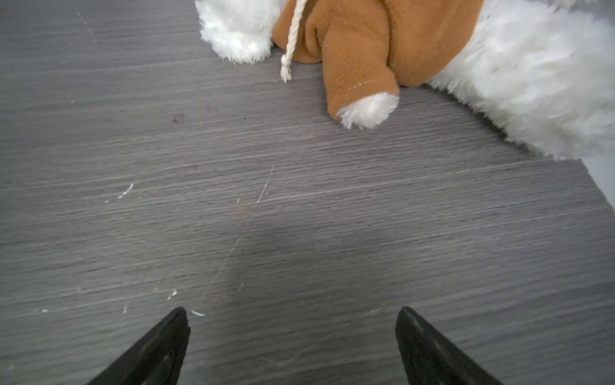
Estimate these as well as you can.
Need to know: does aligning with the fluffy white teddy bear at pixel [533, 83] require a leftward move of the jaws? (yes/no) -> No.
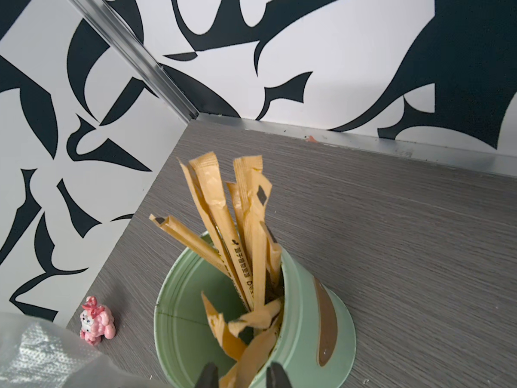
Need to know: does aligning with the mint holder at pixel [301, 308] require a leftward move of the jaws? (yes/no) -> No.
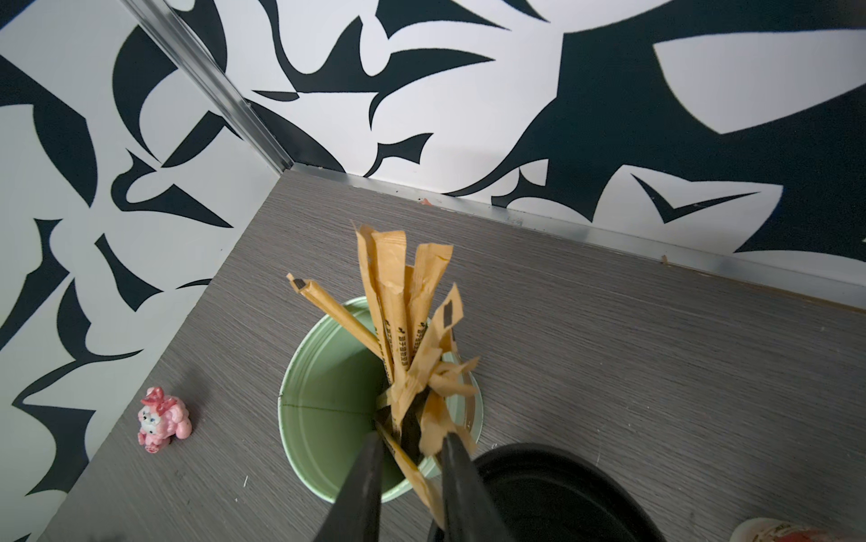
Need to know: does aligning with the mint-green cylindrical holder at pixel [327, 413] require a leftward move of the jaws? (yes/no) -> Yes.
